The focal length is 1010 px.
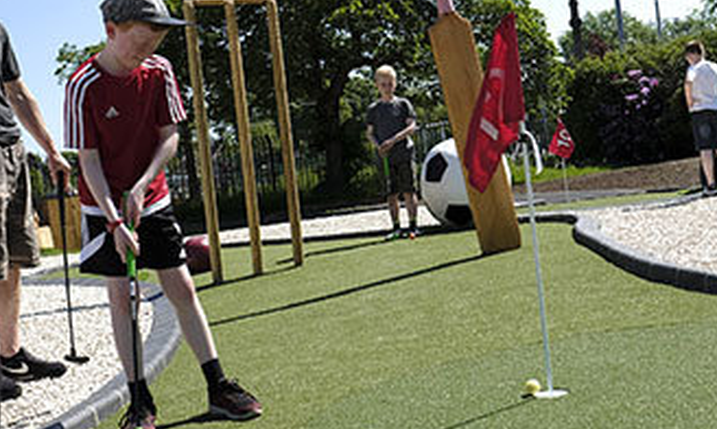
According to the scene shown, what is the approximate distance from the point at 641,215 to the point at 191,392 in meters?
6.78

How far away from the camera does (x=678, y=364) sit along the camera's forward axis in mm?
4195

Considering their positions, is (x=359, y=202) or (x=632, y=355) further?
(x=359, y=202)

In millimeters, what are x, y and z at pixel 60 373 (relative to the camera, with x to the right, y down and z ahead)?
(-1632, 873, 5657)

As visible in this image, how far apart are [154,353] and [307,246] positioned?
7.19 m

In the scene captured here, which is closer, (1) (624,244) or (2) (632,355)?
(2) (632,355)

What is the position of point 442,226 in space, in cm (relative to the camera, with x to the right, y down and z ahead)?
(106, 15, 1254)

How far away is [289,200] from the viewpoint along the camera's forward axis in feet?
34.1

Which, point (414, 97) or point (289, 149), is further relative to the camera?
point (414, 97)

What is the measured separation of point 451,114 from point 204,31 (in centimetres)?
1911

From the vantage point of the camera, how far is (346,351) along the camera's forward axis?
215 inches

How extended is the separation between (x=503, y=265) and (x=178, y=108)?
4174mm

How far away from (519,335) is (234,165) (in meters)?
27.7

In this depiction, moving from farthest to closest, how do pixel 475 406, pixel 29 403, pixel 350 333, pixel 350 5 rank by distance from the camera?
pixel 350 5, pixel 350 333, pixel 29 403, pixel 475 406

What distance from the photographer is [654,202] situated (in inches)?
487

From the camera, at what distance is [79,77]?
419 centimetres

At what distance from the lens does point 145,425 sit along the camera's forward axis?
4.18 m

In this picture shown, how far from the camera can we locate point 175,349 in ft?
20.2

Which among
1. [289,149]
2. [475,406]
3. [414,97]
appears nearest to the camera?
[475,406]

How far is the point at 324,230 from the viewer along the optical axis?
1463cm

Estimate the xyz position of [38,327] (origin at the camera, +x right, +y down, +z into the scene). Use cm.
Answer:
(-244, 86, 790)

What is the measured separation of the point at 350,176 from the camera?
28.3 metres

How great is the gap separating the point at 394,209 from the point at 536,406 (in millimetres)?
8289
